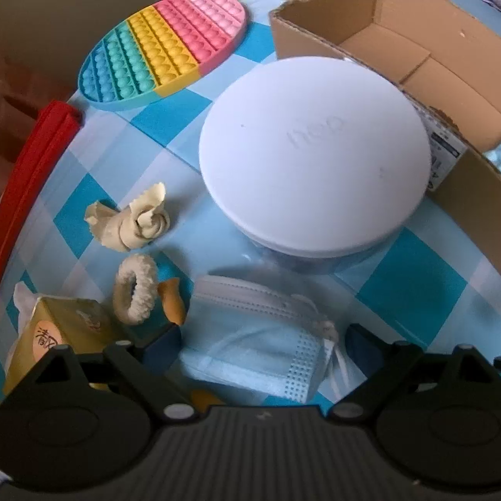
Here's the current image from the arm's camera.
Q: How long would the face mask at (250, 336) be if I held it up to a ruler?
A: It comes to about 0.067 meters.
Q: Which one is farther, camera-wise: the white-lidded jar at (315, 150) or the cardboard box at (477, 89)?
A: That would be the cardboard box.
